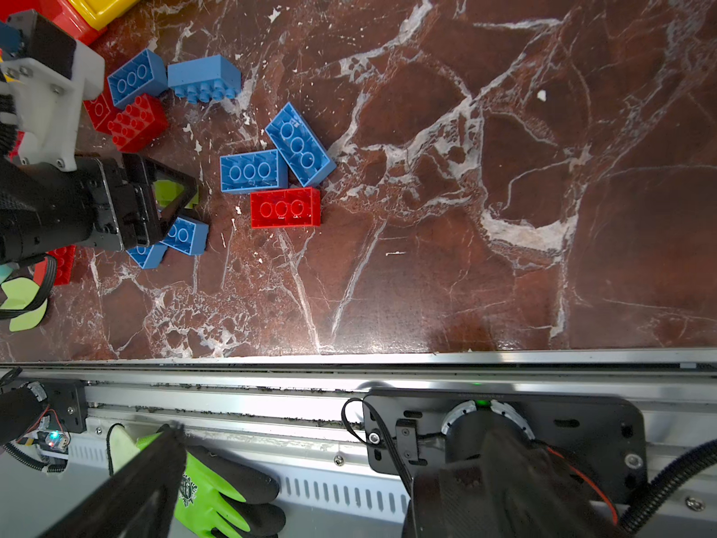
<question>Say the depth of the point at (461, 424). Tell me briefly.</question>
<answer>Around 0.242m.</answer>
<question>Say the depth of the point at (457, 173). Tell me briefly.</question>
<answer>Looks like 0.254m.</answer>
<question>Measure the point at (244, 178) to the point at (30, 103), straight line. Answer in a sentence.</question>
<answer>That's roughly 0.150m.</answer>
